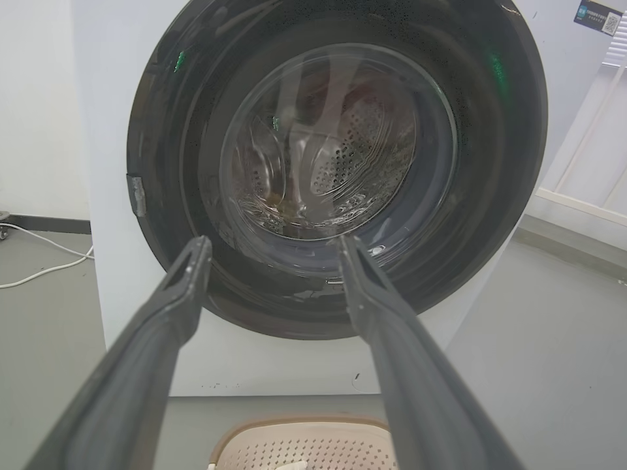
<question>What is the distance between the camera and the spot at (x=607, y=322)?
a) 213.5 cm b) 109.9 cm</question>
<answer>b</answer>
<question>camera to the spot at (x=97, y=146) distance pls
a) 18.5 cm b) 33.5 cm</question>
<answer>b</answer>
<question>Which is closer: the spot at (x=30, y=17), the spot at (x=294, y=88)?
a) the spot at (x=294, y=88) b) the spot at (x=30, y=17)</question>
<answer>a</answer>
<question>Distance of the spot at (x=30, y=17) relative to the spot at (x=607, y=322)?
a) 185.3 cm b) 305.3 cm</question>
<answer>a</answer>
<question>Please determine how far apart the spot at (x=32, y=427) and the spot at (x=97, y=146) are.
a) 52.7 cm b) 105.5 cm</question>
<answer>a</answer>
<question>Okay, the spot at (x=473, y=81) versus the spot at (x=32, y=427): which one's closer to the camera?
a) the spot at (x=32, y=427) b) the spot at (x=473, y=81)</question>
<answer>b</answer>
